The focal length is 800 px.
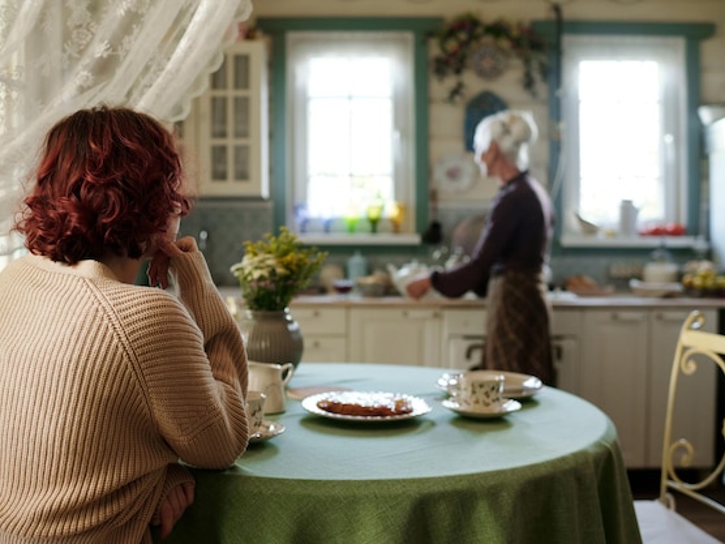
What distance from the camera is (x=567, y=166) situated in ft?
16.7

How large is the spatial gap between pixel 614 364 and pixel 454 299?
3.06ft

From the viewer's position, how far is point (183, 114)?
211 centimetres

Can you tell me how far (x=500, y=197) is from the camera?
3.62 m

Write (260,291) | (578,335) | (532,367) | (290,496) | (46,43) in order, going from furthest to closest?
(578,335) > (532,367) > (260,291) > (46,43) > (290,496)

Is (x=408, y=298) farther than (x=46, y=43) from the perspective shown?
Yes

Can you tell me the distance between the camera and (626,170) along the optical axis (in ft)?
17.0

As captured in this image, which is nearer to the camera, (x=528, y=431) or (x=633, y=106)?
(x=528, y=431)

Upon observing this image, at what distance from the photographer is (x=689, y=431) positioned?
435 centimetres

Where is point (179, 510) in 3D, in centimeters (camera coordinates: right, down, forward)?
(-31, 40, 133)

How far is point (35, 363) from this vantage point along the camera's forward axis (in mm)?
1186

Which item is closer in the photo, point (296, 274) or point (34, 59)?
point (34, 59)

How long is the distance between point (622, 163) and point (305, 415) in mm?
3913

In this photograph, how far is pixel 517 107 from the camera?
5.02m

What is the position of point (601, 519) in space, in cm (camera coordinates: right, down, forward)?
(46, 48, 156)

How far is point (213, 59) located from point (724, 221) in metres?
3.69

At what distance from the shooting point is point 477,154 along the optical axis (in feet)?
12.7

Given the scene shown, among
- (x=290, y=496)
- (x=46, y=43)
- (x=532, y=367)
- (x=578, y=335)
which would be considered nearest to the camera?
(x=290, y=496)

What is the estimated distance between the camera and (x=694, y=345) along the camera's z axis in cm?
233

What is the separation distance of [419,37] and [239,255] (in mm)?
1765

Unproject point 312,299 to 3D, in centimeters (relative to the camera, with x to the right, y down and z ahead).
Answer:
(-28, 15, 443)

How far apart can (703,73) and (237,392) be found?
4.62 metres

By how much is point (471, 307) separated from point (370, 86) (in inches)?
66.6
